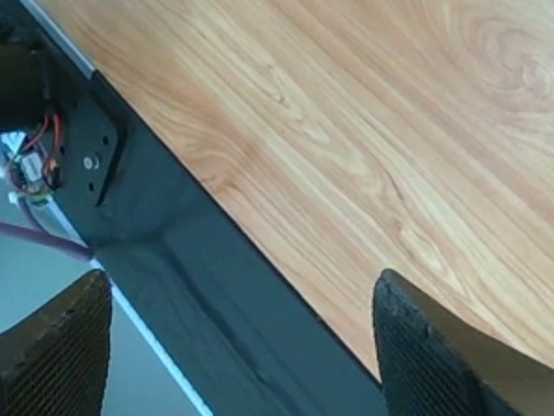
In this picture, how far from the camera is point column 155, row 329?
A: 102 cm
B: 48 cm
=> B
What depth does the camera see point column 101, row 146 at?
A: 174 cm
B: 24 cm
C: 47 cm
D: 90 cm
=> C
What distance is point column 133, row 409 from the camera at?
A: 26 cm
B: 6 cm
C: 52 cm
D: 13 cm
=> C
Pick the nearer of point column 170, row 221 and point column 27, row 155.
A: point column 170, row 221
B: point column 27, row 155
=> A
